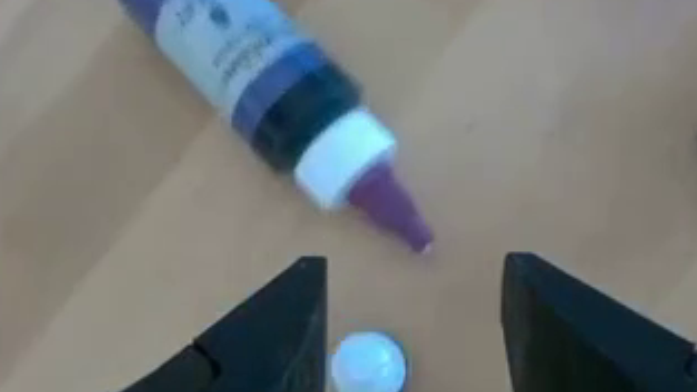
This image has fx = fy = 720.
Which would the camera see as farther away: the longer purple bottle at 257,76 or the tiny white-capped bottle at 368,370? The longer purple bottle lies farther out.
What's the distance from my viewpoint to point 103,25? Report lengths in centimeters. Looks like 24.1 centimeters.
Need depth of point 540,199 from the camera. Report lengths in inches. 8.4 inches or so.
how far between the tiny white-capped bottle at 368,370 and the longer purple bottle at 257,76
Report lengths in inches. My estimate is 3.2 inches.
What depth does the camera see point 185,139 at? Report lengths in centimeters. Looks like 22.8 centimeters.
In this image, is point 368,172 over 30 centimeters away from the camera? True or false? false
